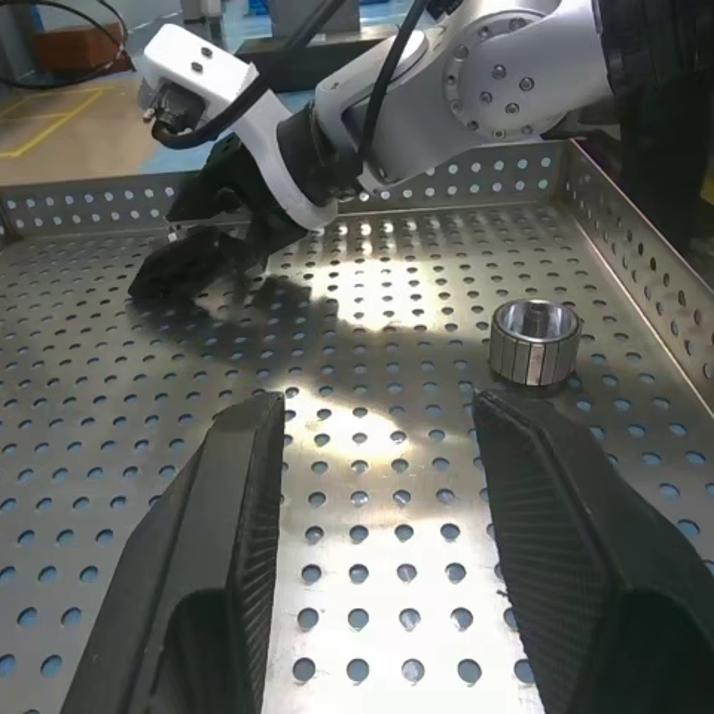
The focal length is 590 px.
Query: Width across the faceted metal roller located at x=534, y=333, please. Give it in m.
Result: roughly 0.034 meters
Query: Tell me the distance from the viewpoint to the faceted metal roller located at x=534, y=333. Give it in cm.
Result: roughly 25.5 centimeters
